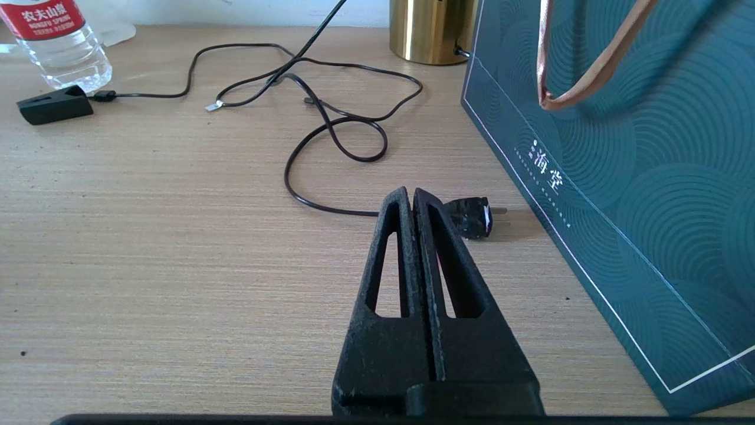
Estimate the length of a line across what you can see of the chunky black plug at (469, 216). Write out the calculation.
Real size ≈ 3.2 cm
Opposite edges: (465, 197), (474, 239)
Apparent size = √((474 − 465)² + (239 − 197)²) = 43 px
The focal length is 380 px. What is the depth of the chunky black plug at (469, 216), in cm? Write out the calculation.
Distance = focal length × real size ÷ apparent size = 380 × 3.2 ÷ 43 = 28.3 cm
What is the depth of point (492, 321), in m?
0.079
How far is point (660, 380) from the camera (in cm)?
20.5
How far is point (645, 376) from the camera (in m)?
0.214
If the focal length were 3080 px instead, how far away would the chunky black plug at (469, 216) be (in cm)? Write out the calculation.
Distance = focal length × real size ÷ apparent size = 3080 × 3.2 ÷ 43 = 229.2 cm
